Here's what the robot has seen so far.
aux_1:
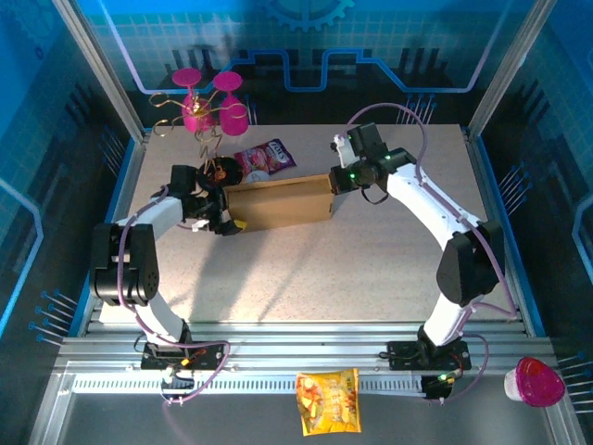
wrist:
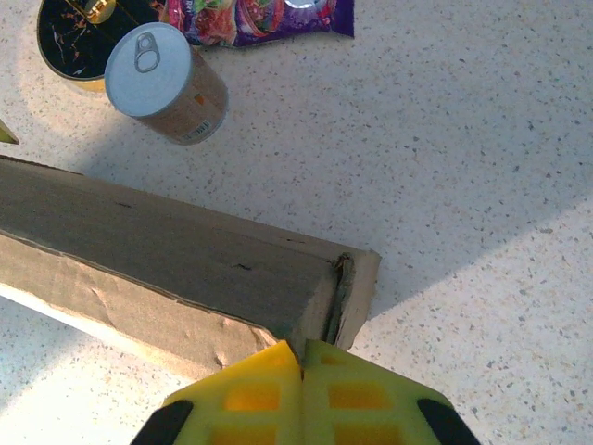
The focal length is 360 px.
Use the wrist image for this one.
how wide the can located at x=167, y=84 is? 0.068 m.
